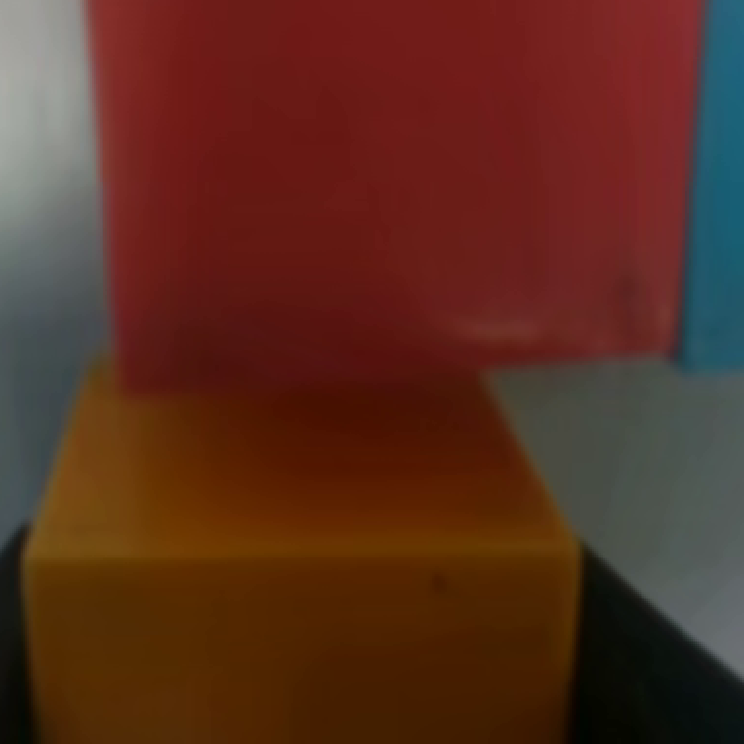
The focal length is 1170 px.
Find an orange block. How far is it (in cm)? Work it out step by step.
Location: (330, 567)
Opposite edges: (26, 555), (578, 555)
Size in pixels = 578 − 26 = 552 px
Physical size ≈ 4.2 cm
Depth = focal length × physical size / size in pixels = 1170 × 4.2 / 552 = 8.9 cm
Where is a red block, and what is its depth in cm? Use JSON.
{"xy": [395, 32], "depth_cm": 8.1}
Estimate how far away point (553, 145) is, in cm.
8.3
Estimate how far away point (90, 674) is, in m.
0.091
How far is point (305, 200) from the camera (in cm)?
8.4
